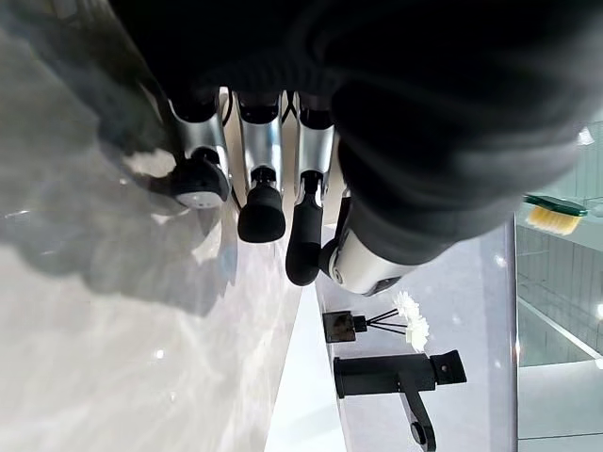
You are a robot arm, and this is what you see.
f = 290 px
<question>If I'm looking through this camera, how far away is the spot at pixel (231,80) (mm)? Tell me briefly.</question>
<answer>I'd estimate 68 millimeters.</answer>
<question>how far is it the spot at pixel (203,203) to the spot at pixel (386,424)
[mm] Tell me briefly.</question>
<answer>606 millimeters</answer>
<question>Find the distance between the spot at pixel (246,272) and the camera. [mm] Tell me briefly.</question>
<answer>It's about 167 millimeters away.</answer>
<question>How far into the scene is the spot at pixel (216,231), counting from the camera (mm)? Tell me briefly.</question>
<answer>Close to 134 millimeters.</answer>
